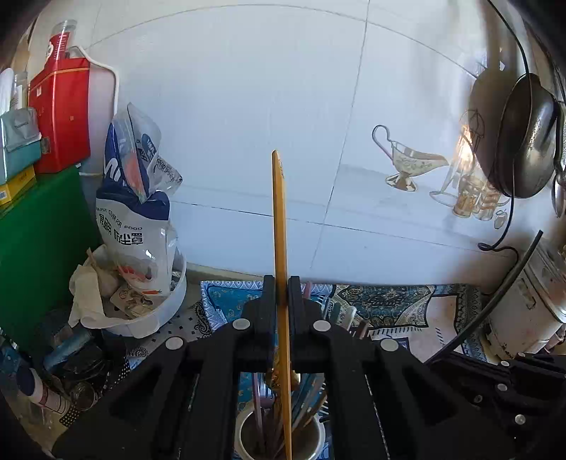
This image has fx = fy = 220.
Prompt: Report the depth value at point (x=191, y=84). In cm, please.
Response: 21 cm.

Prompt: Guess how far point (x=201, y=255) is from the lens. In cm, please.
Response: 37 cm.

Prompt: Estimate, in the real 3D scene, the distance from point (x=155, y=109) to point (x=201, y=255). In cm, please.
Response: 26 cm.

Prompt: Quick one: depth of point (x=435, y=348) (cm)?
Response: 31 cm.

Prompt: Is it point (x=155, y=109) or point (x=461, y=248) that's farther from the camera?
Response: Point (x=461, y=248).

